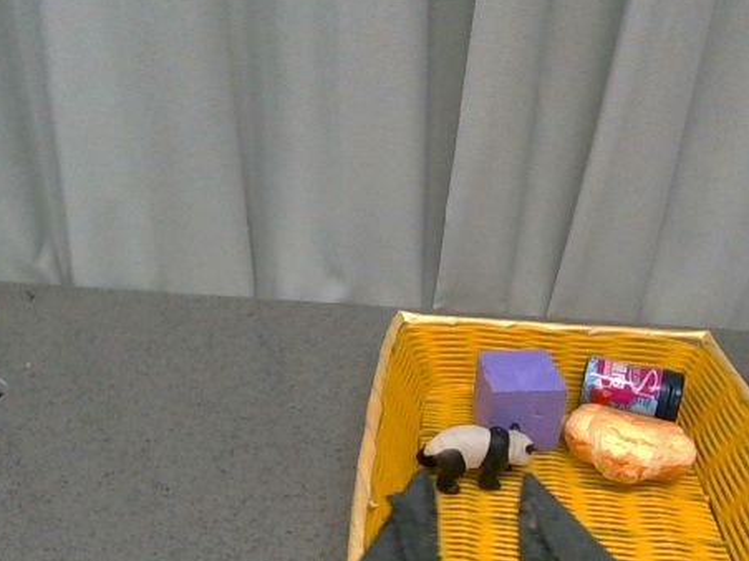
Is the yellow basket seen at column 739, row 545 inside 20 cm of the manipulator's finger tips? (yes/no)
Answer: no
